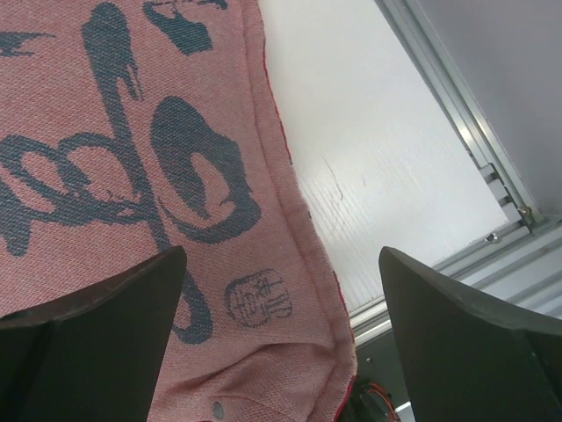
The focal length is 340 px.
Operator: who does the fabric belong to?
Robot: i can't tell who owns it from a photo.
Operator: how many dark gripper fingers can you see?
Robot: there are two dark gripper fingers.
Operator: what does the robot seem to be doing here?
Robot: it looks like it's handling a piece of cloth on a white table, maybe to fold or straighten it.
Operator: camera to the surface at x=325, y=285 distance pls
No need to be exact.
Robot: The depth of the surface at x=325, y=285 is 28 cm.
